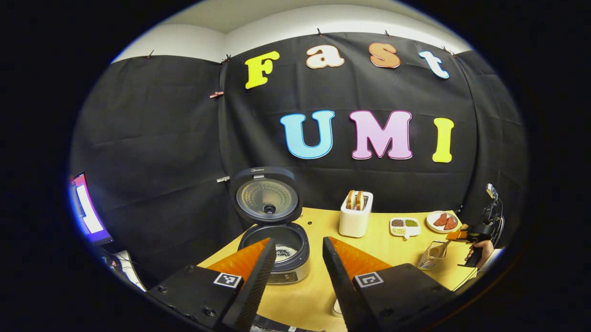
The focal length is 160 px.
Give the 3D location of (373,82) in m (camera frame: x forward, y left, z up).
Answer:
(0.669, -0.424, 0.535)

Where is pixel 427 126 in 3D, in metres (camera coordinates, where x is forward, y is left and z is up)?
(0.597, -0.728, 0.256)

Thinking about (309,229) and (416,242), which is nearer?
(416,242)

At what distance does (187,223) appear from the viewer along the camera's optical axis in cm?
75.2

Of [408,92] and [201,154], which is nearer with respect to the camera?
[408,92]

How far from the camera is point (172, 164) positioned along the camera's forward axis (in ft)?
2.369

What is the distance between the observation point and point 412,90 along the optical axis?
577mm

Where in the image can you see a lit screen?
(87, 210)

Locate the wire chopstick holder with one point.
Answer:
(430,260)

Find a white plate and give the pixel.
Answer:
[442, 220]

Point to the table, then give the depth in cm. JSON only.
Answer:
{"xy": [395, 248], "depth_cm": 43.5}

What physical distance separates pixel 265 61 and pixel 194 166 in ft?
3.155

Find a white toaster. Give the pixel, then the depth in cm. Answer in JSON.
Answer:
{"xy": [355, 214], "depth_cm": 56.1}

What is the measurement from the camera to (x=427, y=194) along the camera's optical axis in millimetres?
674

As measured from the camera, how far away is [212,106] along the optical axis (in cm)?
98.1

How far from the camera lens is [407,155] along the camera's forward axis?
2.290 ft

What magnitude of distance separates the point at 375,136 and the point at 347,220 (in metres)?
0.522

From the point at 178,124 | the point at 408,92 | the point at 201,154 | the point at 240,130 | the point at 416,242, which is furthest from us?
the point at 240,130

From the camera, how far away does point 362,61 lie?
643 millimetres

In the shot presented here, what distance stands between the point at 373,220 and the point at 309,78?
0.991 metres

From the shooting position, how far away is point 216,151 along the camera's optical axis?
1045mm

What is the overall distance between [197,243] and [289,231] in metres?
0.785

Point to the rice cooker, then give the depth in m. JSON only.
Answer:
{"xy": [291, 259], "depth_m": 0.355}
